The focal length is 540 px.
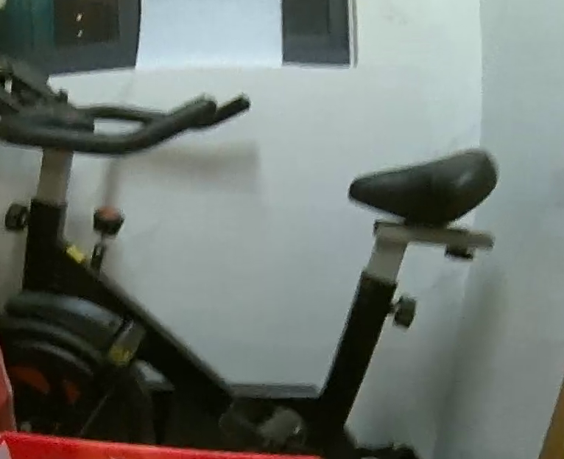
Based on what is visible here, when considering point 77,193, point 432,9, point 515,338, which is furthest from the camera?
point 77,193

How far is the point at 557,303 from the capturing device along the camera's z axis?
716mm

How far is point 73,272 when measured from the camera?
36.22 inches

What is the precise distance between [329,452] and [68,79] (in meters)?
0.962

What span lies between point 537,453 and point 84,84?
1.115 metres

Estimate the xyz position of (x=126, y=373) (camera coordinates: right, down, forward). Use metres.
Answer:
(-0.279, 0.257, 0.941)

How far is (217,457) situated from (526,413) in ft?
1.820

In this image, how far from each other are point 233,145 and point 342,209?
10.35 inches

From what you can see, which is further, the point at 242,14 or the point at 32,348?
the point at 242,14

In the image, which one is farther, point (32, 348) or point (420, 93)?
point (420, 93)

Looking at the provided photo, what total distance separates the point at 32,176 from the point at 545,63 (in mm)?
1037

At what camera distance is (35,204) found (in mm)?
896

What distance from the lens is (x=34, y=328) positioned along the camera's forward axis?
92.8cm

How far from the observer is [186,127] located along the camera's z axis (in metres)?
0.660

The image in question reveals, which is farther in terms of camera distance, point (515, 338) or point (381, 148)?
point (381, 148)

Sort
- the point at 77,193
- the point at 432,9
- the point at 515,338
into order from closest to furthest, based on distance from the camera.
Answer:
the point at 515,338
the point at 432,9
the point at 77,193

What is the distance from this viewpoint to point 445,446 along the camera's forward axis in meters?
1.180

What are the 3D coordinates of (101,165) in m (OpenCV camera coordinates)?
(-0.391, -0.149, 1.168)

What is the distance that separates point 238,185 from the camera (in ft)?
3.809

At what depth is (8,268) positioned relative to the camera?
1.116 metres

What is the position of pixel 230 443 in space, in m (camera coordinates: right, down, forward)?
(-0.069, 0.308, 0.756)

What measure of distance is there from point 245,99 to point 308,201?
0.260 metres

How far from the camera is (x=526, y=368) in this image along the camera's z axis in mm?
798
